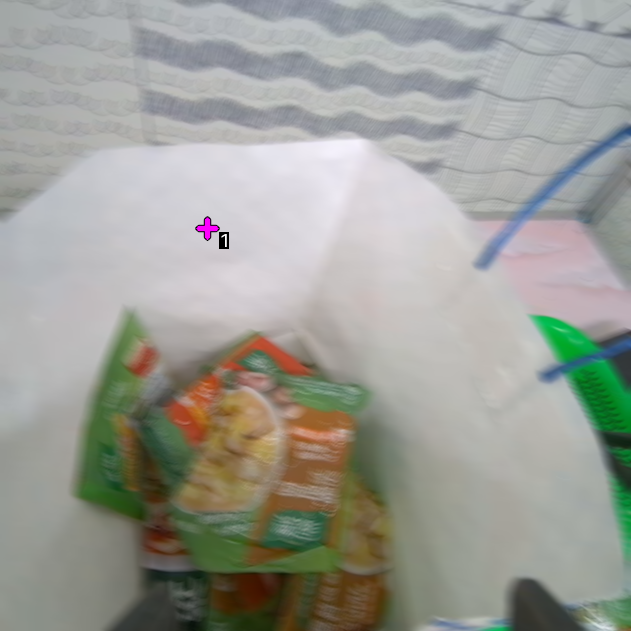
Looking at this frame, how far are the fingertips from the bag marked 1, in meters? ~0.236 m.
